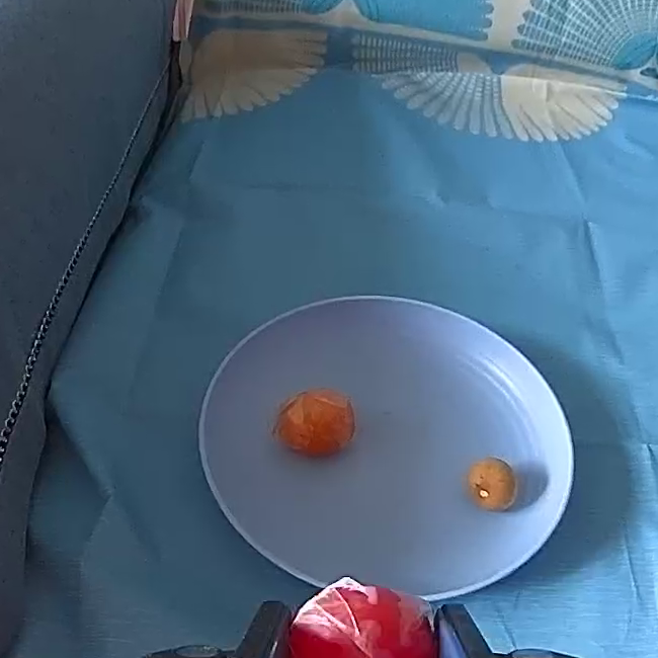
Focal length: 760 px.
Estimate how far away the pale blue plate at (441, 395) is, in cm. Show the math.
Physical size ~ 19.8 cm
Edges: (199, 420), (572, 470)
Size in pixels = sqrt((572 - 199)**2 + (470 - 420)**2) = 376 px
Depth = focal length * physical size / size in pixels = 760 * 19.8 / 376 = 40.0 cm
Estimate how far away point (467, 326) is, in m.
0.445
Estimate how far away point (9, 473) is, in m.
0.341
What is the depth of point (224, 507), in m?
0.352
